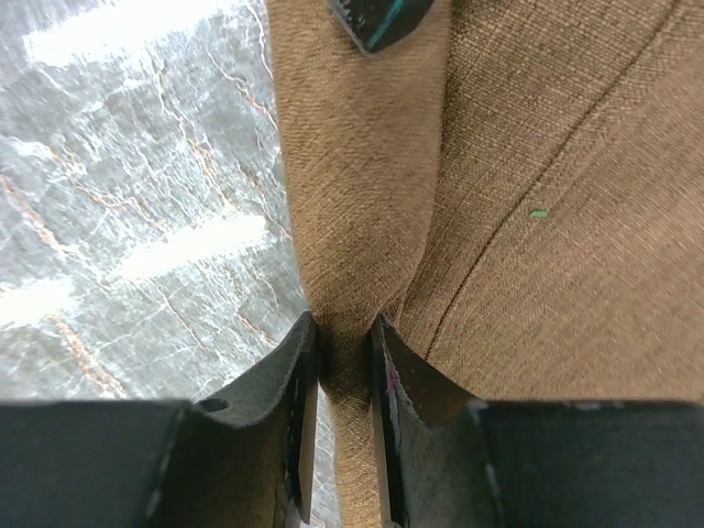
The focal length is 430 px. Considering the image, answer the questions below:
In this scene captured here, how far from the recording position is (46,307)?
0.482 feet

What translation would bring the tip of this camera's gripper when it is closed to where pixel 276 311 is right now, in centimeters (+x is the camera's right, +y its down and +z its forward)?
(-2.4, -0.4, 0.4)

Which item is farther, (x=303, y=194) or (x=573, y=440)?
(x=303, y=194)

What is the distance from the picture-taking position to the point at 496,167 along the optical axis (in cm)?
13.5

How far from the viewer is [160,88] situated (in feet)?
0.399

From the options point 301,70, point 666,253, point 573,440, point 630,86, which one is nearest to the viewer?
point 573,440

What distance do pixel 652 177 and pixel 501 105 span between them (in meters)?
0.059

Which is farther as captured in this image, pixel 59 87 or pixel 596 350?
pixel 596 350

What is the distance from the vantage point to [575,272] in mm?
151

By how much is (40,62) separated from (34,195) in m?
0.039

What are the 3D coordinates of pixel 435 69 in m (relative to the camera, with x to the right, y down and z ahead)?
(0.022, -0.051, 0.113)

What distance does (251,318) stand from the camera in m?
0.153

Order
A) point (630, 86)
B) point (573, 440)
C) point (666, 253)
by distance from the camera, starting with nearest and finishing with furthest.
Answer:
point (573, 440), point (630, 86), point (666, 253)

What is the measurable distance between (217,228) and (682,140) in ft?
0.496

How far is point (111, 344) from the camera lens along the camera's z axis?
0.154 metres

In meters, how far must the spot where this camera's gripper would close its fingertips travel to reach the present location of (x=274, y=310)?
0.025

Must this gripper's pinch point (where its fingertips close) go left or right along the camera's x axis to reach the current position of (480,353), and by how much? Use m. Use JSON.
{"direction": "right", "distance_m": 0.051}

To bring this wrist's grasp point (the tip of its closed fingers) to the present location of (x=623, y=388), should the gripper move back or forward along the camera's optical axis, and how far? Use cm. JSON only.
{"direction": "forward", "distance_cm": 2.5}

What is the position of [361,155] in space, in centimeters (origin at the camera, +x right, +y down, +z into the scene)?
(0.3, -2.8, 11.0)

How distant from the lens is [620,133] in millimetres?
133

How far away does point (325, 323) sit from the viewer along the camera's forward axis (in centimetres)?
12.9

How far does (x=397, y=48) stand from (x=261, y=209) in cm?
6.3

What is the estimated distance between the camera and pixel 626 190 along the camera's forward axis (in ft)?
0.460

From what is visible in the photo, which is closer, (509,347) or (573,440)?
(573,440)

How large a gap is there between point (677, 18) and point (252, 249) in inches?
5.60

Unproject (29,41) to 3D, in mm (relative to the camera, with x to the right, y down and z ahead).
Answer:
(-87, -61, 115)

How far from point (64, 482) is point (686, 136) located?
0.570ft
